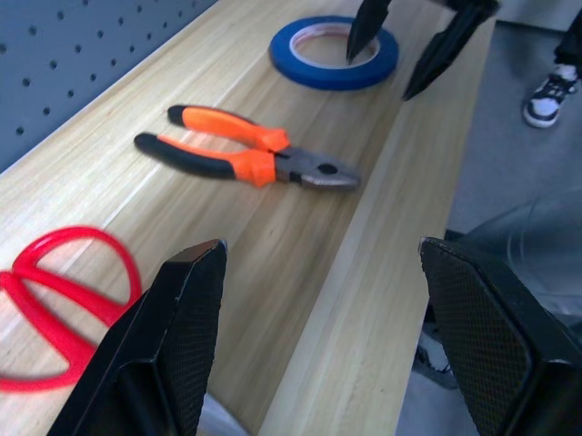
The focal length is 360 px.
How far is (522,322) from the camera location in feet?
0.20

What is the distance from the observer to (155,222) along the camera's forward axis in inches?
8.87

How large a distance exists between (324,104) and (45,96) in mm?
216

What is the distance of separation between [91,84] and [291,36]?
0.18 meters

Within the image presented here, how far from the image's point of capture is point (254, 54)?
33.1cm

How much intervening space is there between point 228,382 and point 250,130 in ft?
0.53

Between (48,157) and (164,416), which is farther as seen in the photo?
(48,157)

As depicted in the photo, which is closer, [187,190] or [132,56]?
[187,190]

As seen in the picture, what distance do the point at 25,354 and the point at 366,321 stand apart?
17.4cm

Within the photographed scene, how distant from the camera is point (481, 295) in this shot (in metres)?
0.07

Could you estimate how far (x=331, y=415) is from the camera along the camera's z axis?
0.15 m

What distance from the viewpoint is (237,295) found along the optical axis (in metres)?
0.19

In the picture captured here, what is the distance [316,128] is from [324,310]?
0.14 metres

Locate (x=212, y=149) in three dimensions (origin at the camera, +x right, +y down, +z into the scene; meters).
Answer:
(-0.057, -0.052, 0.262)

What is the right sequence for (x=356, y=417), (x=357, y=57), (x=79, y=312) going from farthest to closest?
(x=357, y=57) → (x=79, y=312) → (x=356, y=417)

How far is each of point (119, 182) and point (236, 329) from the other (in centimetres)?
14.1

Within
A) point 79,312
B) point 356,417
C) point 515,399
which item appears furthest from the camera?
point 79,312

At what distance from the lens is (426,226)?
208 mm

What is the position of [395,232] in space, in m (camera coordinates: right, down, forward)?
(0.059, 0.007, 0.205)

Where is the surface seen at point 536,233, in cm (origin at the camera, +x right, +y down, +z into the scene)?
(21.1, 1.2, 30.4)

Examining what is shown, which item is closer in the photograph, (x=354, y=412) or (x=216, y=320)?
(x=216, y=320)

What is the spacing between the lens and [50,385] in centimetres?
16.8

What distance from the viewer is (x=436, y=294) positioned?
0.311 ft
